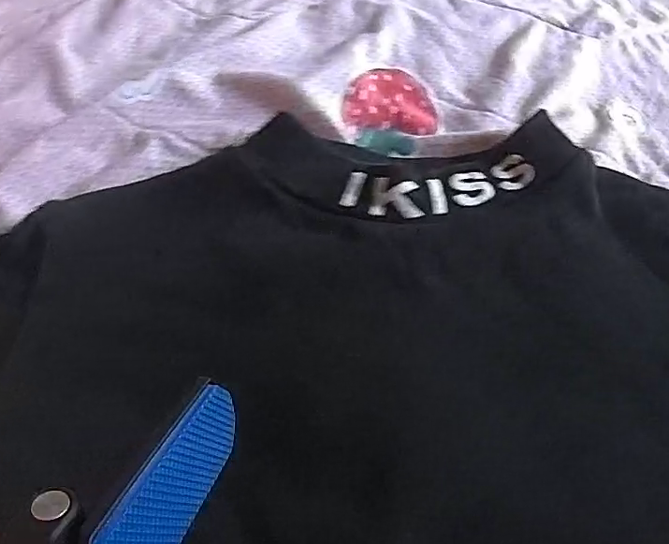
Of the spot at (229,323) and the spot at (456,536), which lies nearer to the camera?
The spot at (456,536).
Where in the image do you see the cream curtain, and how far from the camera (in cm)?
I can't find the cream curtain in this picture.
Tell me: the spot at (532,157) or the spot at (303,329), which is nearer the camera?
The spot at (303,329).
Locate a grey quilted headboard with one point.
I don't see the grey quilted headboard anywhere in the frame.
